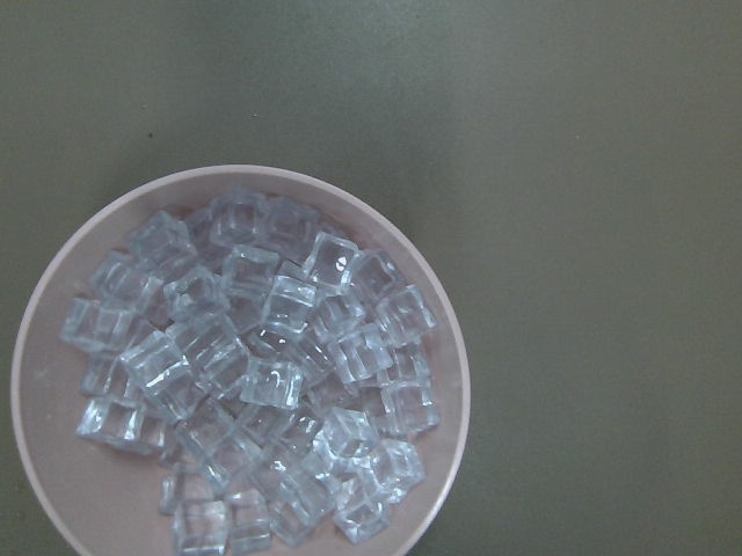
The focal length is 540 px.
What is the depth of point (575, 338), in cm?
33.0
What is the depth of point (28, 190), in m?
0.33
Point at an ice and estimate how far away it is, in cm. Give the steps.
Pixel: (266, 372)
Edges: (244, 379), (302, 388)
Apparent size = sqrt((302 - 244)**2 + (388 - 379)**2) = 59 px
Real size ~ 3.1 cm
Depth = focal length * real size / apparent size = 540 * 3.1 / 59 = 28.4 cm
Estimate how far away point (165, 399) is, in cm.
27.4
